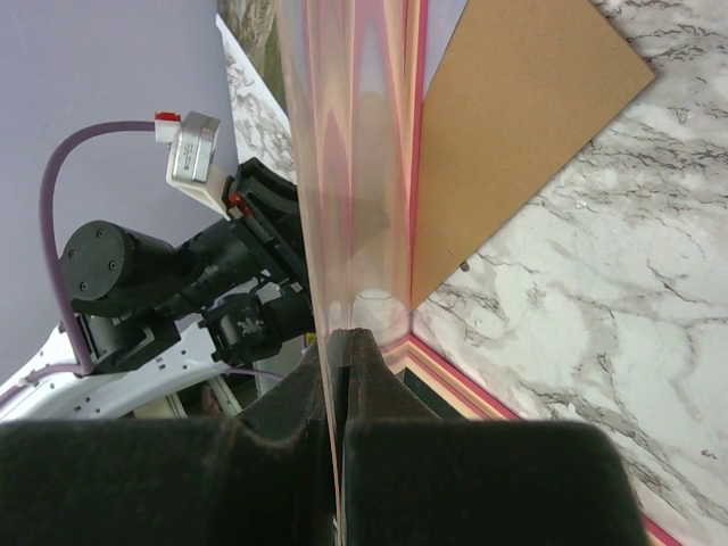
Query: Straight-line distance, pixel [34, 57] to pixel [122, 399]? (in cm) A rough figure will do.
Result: 45
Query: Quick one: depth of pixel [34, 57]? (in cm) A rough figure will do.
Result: 57
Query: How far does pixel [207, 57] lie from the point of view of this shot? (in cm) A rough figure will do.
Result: 68
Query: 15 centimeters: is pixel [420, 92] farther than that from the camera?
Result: yes
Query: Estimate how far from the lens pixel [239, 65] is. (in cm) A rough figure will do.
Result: 61
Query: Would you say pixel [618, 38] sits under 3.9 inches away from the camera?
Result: no
